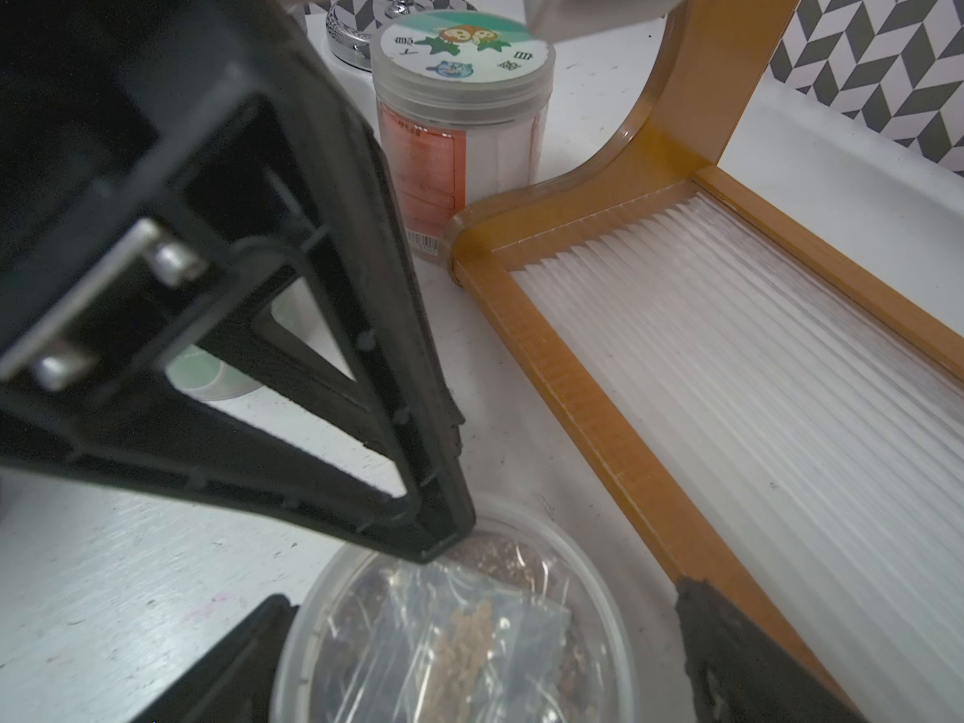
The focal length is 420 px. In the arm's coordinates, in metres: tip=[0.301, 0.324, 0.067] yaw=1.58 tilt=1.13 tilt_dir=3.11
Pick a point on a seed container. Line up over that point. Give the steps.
Seed container: pixel (453, 651)
Spot straight below the gripper: (475, 603)
Offset right in the picture ≈ -0.005 m
Offset up in the picture ≈ -0.008 m
Picture right, in the arm's axes = (cos(yaw), sin(yaw)) = (cos(1.58), sin(1.58)) = (-0.009, 1.000)
Picture up, in the arm's axes = (-sin(yaw), cos(yaw)) = (-1.000, -0.009)
Move = offset right * picture right + offset up * picture up = -0.005 * (-0.009, 1.000) + (-0.008) * (-1.000, -0.009) = (0.008, -0.005) m
New position = tip + move = (0.301, 0.324) + (0.008, -0.005) = (0.309, 0.319) m
Length of the move = sqrt(0.008^2 + (-0.005)^2) = 0.009 m
Lined up already (within 0.02 m)? 0.009 < 0.02, so yes
